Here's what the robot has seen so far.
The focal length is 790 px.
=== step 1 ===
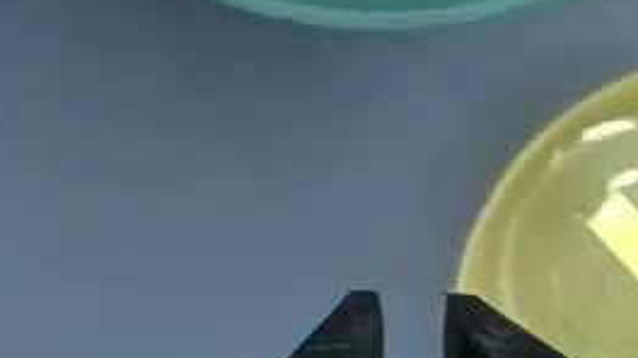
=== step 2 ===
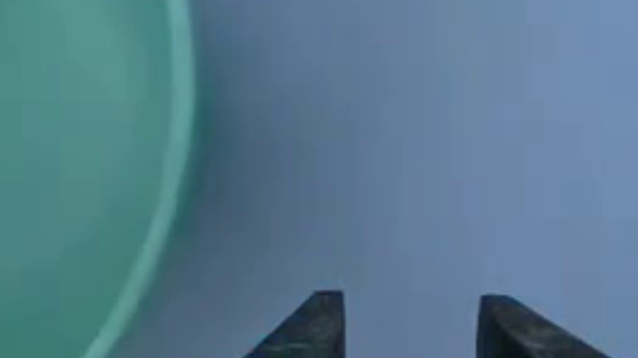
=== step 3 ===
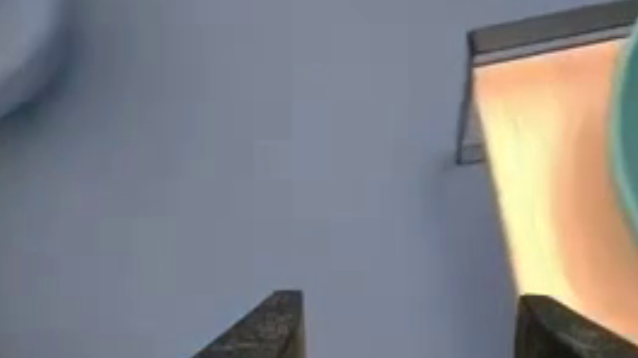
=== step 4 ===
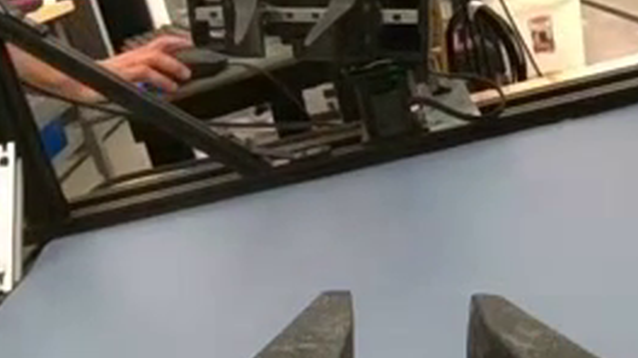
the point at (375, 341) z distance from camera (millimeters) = 468
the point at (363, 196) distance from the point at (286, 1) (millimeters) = 193
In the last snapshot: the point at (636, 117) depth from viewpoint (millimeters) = 708
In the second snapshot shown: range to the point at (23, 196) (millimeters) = 211
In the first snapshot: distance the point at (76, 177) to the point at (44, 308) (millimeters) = 41
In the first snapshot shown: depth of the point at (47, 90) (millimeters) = 222
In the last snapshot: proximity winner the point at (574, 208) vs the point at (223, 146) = point at (574, 208)
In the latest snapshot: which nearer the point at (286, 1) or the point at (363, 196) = point at (286, 1)
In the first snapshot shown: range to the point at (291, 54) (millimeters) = 219
